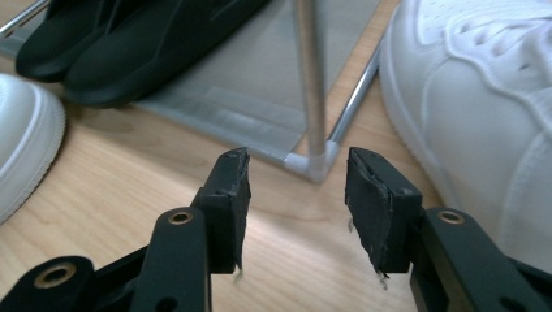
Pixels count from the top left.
So which is further, the spot at pixel column 98, row 115 or the spot at pixel column 224, row 260?
Answer:
The spot at pixel column 98, row 115
depth of the spot at pixel column 311, row 206
Answer:
About 18.1 centimetres
For the spot at pixel column 267, row 299 and the spot at pixel column 193, row 38, which is farther from the camera?
Answer:
The spot at pixel column 193, row 38
From where this photo was taken, how far away is the spot at pixel column 440, row 65?
Answer:
About 14.6 centimetres
How far is the spot at pixel column 267, row 299 to the spot at pixel column 193, row 38?
Answer:
About 21.3 centimetres
